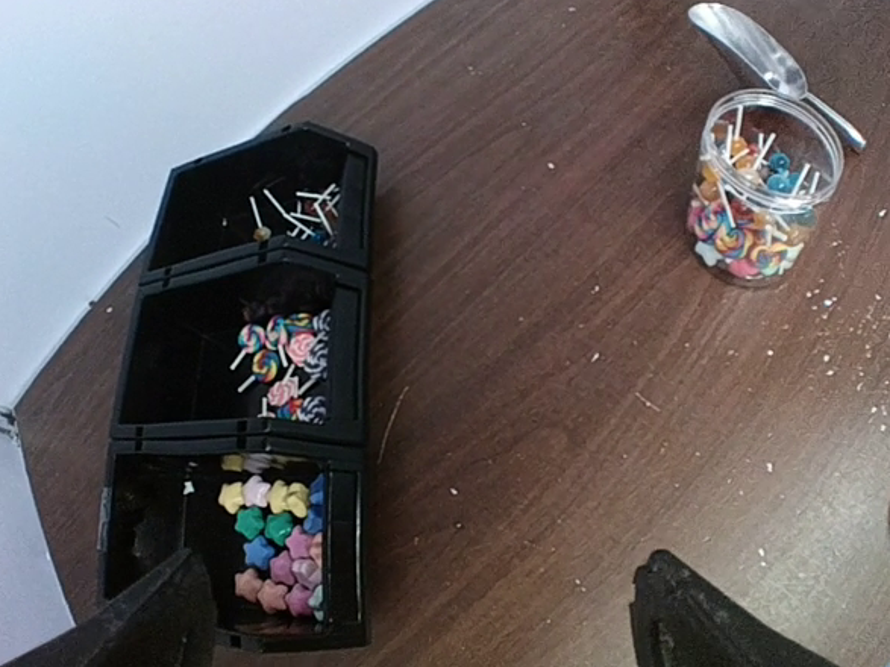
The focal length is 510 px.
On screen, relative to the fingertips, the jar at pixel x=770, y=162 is higher.
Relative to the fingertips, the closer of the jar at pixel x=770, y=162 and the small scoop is the jar.
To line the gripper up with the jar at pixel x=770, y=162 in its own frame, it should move 21.5 cm right and 7.2 cm up.
